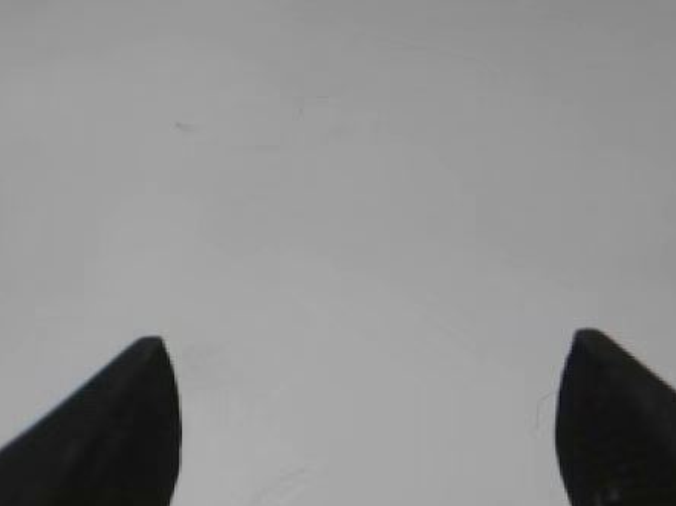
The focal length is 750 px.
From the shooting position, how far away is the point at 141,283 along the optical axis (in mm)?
384

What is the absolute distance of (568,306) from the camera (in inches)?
14.62

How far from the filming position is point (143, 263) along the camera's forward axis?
39.2 centimetres

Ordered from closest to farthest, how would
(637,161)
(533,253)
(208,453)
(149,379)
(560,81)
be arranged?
1. (149,379)
2. (208,453)
3. (533,253)
4. (637,161)
5. (560,81)

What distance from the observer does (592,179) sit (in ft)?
1.38

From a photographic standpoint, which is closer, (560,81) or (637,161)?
(637,161)

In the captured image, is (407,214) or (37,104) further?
(37,104)

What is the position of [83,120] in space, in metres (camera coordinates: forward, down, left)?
(0.455, -0.079, 0.150)

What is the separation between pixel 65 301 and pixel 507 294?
21.9 cm

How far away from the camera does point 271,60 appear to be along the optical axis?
1.594 ft

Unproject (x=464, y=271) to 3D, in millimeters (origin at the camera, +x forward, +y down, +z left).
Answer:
(385, 10, -65)

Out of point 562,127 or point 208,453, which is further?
point 562,127

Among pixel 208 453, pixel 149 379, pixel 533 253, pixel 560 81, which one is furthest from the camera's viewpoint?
pixel 560 81

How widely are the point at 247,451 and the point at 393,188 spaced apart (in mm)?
167

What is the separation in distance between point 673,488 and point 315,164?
0.36 m

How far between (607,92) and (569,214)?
0.11 metres

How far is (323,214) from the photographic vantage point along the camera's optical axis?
16.11 inches

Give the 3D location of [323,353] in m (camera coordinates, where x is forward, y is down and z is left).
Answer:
(0.359, 0.048, 0.007)

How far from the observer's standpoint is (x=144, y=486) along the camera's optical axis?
0.11 metres

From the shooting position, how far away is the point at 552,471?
1.058ft

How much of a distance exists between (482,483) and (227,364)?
0.419 ft

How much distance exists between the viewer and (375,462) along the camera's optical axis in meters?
0.33
